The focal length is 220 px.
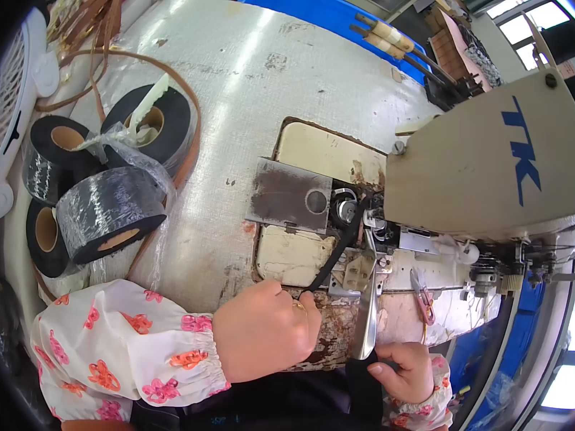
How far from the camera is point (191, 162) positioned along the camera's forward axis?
190 millimetres

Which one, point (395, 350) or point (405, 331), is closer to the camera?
point (395, 350)

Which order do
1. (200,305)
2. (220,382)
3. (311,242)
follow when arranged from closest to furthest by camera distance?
1. (220,382)
2. (200,305)
3. (311,242)

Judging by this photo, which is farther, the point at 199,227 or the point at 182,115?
the point at 199,227

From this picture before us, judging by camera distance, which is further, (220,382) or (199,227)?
(199,227)

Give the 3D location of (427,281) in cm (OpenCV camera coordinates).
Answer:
(21.0, 10.2, 27.5)

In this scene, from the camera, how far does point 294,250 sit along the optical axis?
0.714ft

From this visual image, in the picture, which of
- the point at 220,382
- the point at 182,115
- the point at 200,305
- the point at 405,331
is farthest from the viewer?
the point at 405,331

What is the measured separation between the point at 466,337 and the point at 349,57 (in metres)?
1.960

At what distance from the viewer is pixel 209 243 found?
19.6cm

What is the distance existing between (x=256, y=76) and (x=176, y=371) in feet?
0.958

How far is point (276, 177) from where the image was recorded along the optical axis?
0.716ft

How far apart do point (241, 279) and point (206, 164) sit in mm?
115

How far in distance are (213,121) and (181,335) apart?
195 mm

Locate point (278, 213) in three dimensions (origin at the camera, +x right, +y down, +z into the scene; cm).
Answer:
(-0.9, -0.2, 21.5)

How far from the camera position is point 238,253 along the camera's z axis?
8.04 inches

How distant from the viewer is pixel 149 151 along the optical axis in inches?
5.79

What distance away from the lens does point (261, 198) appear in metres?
0.212

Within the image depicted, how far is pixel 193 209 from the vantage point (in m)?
0.194

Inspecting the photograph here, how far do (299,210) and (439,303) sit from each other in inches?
11.62

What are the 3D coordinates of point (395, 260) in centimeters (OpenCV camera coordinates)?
(13.7, 5.9, 25.4)

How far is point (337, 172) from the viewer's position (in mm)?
242

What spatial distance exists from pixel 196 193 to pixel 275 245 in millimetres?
91
